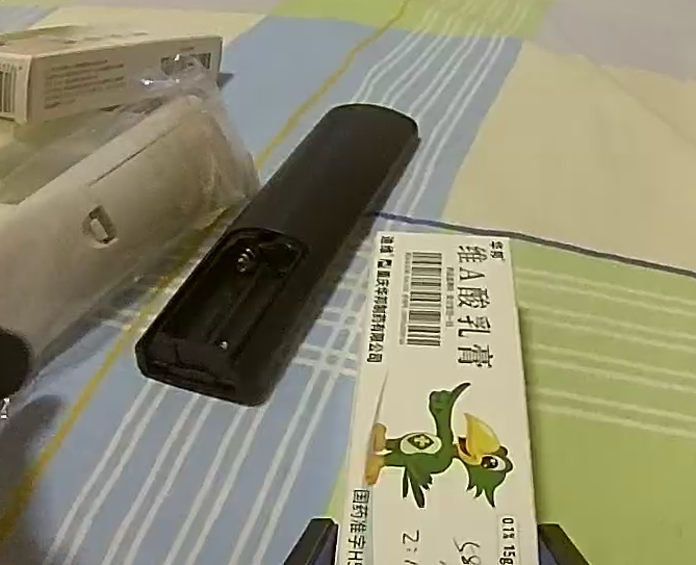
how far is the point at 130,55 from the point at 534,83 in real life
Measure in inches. Straight line: 7.2 in.
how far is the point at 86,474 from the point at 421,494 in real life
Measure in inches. Straight line: 3.7 in.
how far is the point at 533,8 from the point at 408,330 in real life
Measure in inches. Straight line: 13.0 in.
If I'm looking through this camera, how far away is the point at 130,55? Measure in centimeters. Looks like 29.2 cm.
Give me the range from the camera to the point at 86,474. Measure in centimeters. Around 18.4 cm.
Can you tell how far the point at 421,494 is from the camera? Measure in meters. About 0.132 m from the camera.
